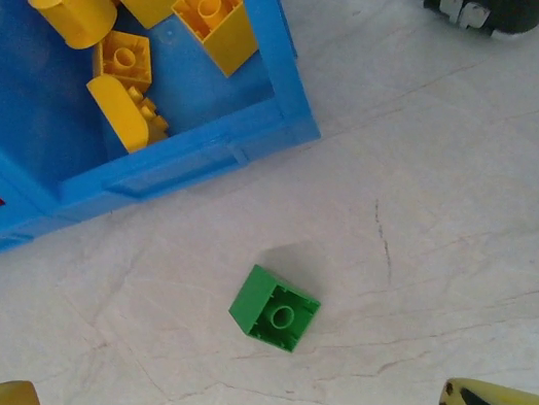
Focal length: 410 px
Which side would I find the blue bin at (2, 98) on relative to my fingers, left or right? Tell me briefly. The blue bin at (2, 98)? left.
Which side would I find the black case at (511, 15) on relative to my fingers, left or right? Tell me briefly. The black case at (511, 15)? right.
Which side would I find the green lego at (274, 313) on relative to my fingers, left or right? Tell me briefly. The green lego at (274, 313)? right.
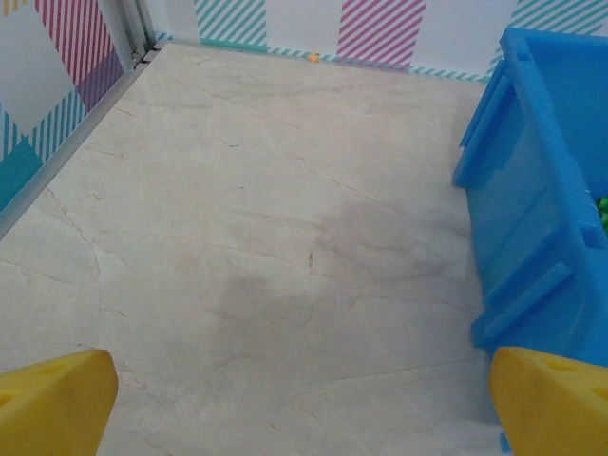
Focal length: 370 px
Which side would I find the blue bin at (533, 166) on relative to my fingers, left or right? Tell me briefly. The blue bin at (533, 166)? right.
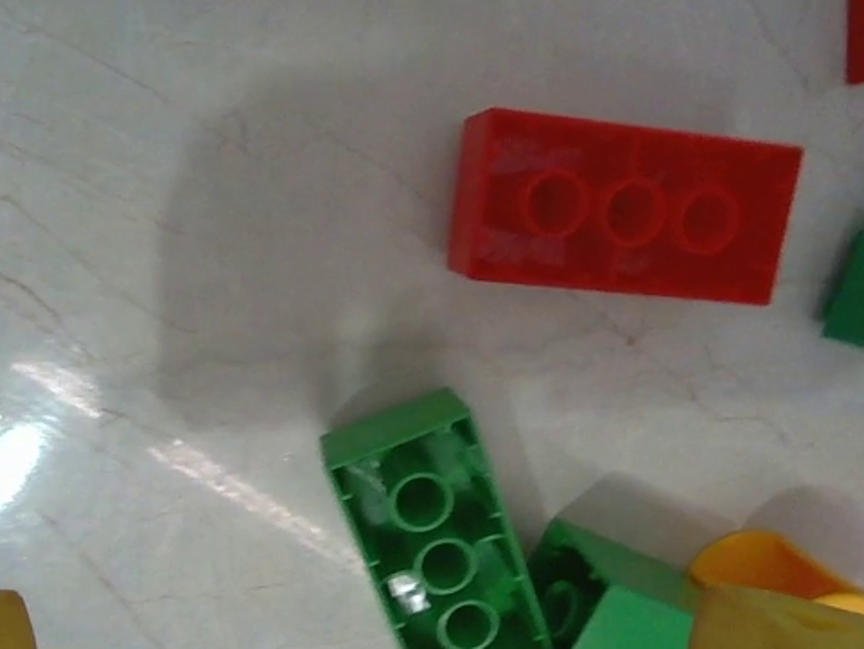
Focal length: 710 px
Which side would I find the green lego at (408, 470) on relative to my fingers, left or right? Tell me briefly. The green lego at (408, 470)? right.
